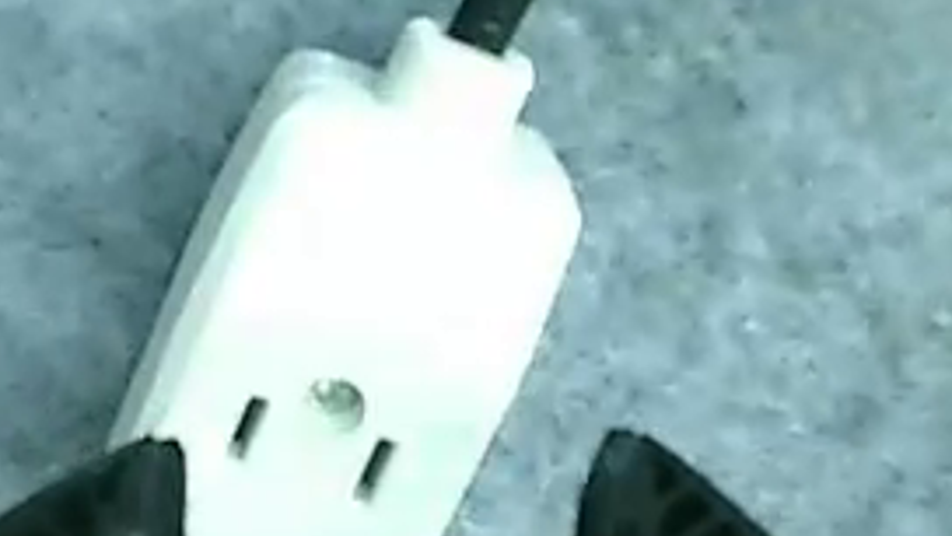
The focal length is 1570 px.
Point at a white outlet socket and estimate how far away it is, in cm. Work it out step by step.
Pixel: (362, 285)
Edges: (184, 258), (515, 393)
Apparent size = √((515 − 184)² + (393 − 258)²) = 357 px
Physical size ≈ 3.1 cm
Distance = focal length × physical size ÷ apparent size = 1570 × 3.1 ÷ 357 = 13.6 cm
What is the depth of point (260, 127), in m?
0.13
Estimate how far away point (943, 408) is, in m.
0.16
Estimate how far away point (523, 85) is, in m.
0.13
